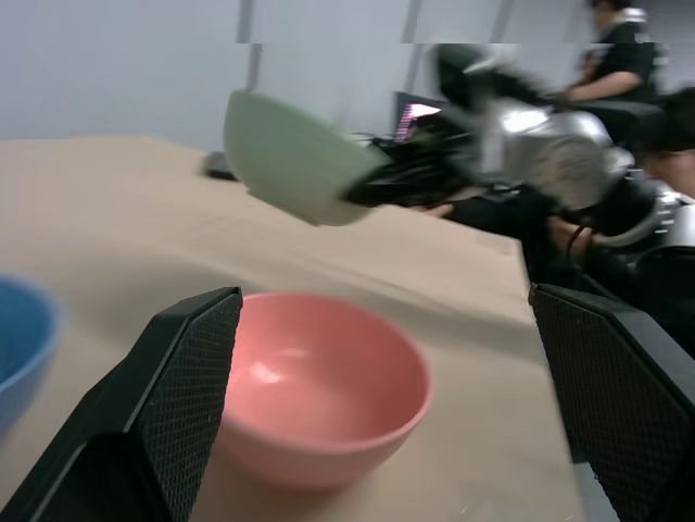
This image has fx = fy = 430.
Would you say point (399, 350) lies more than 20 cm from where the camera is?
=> Yes.
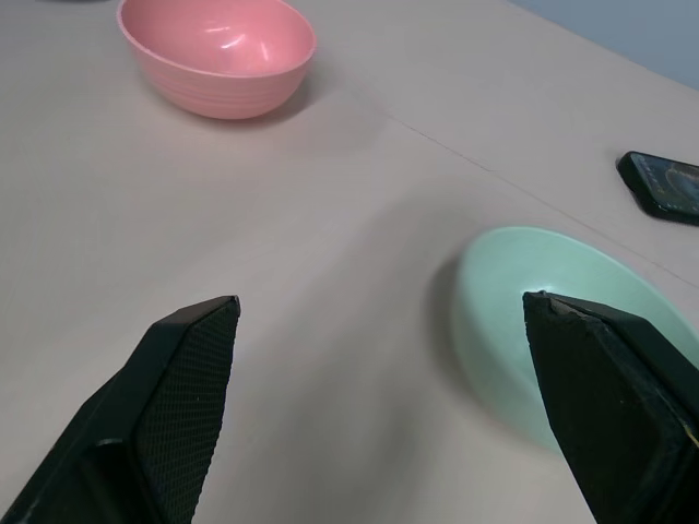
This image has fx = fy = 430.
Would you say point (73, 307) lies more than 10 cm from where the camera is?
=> Yes.
